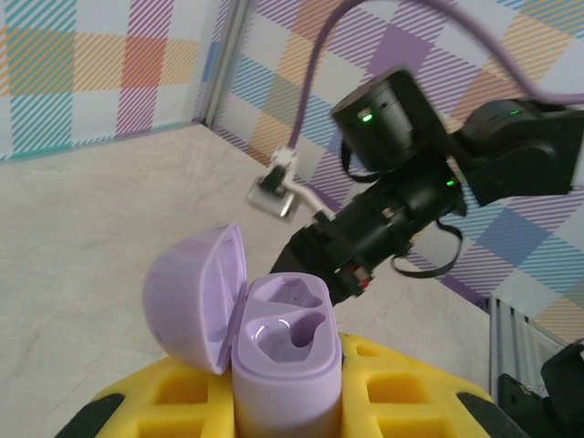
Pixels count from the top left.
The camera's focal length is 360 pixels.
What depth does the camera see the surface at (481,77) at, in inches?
23.6
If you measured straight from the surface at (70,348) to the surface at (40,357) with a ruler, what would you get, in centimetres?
2.4
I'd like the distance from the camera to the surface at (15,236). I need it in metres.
0.401
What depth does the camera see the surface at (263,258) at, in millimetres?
536
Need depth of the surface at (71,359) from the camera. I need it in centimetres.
32.5
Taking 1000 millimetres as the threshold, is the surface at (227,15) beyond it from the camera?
no
